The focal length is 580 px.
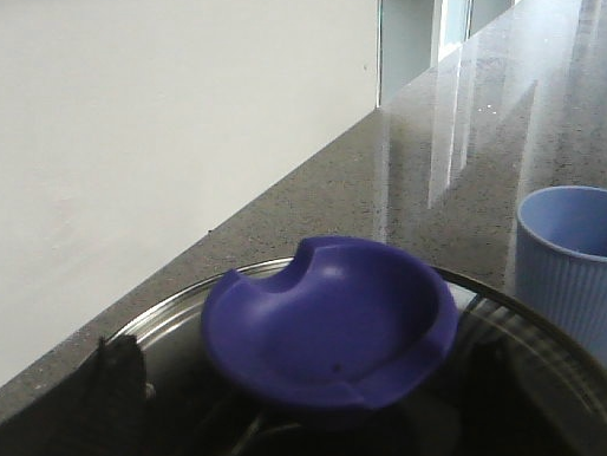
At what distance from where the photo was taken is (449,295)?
14.4 cm

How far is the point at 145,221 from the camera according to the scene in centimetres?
44.8

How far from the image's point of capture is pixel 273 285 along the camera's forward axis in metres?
0.159

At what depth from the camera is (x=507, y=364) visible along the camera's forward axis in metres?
0.095

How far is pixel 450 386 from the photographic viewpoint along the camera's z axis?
23.9 centimetres

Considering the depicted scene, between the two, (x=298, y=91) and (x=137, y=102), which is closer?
(x=137, y=102)

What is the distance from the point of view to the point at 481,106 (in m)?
0.741

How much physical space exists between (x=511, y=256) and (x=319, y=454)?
0.282 metres

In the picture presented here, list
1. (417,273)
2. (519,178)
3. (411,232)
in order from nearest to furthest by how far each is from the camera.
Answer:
(417,273) → (411,232) → (519,178)

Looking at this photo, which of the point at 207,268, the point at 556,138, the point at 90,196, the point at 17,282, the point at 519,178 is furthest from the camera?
the point at 556,138

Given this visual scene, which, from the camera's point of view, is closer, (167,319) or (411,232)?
(167,319)

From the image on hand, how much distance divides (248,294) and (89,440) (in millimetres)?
69

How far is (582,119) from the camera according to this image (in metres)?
0.693

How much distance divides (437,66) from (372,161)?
0.341 meters

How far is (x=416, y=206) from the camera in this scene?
54.1 cm

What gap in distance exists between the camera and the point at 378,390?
127 millimetres

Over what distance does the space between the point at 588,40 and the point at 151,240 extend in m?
0.831

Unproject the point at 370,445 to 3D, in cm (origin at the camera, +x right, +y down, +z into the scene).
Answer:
(2.8, 9.1, 24.8)

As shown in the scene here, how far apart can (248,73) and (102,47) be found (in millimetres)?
159

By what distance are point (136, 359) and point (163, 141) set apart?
0.355 metres

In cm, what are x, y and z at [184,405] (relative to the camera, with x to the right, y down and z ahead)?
(-4.8, 7.2, 23.8)

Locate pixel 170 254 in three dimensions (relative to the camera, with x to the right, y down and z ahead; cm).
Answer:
(-10.9, 2.2, 48.1)

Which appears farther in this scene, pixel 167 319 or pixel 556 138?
pixel 556 138
